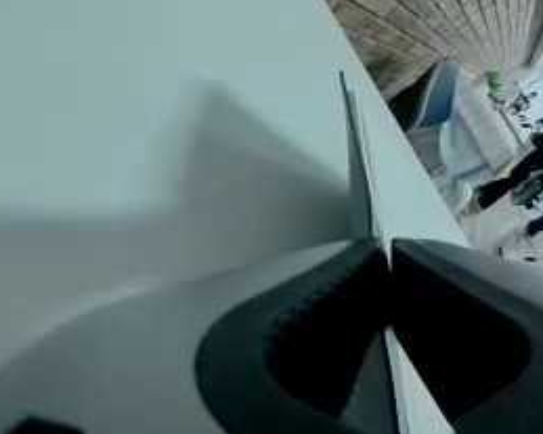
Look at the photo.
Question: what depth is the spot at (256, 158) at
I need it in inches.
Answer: approx. 8.8 inches

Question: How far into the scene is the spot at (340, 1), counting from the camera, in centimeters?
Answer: approx. 49.3 centimeters

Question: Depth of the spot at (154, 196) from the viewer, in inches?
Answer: approx. 6.6 inches

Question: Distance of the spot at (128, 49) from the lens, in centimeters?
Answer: approx. 18.0 centimeters

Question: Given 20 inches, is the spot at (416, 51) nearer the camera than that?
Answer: no

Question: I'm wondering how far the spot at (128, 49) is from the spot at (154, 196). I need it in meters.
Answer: approx. 0.092 meters

